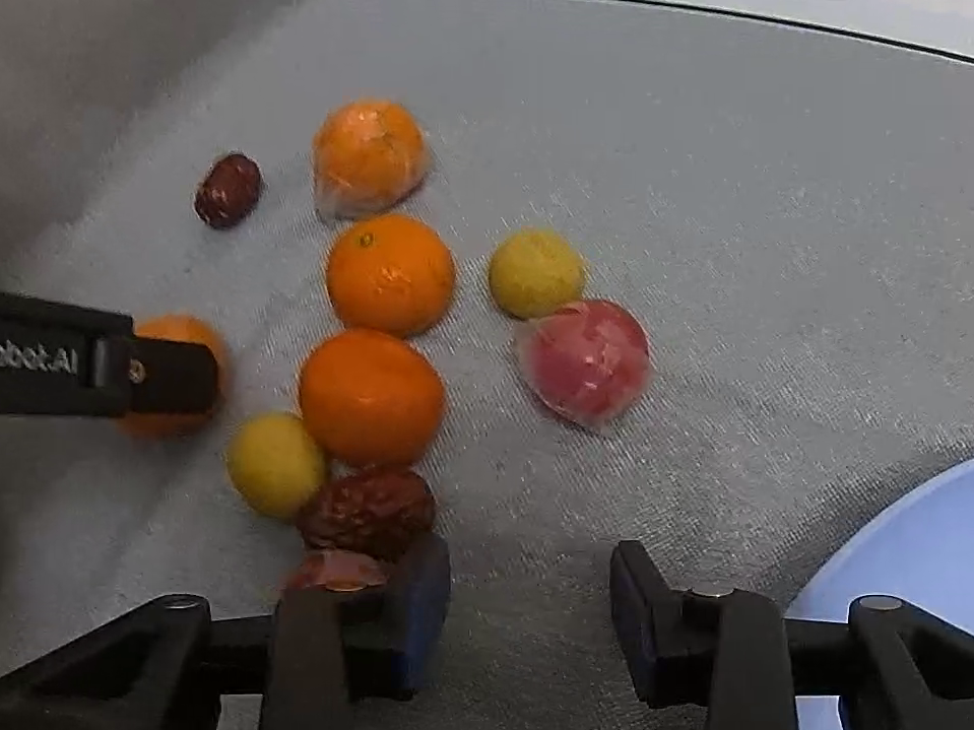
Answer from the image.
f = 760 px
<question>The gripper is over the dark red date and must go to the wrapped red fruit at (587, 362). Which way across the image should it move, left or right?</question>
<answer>right</answer>
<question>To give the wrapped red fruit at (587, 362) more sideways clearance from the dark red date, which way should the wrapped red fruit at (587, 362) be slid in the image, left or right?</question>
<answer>right</answer>
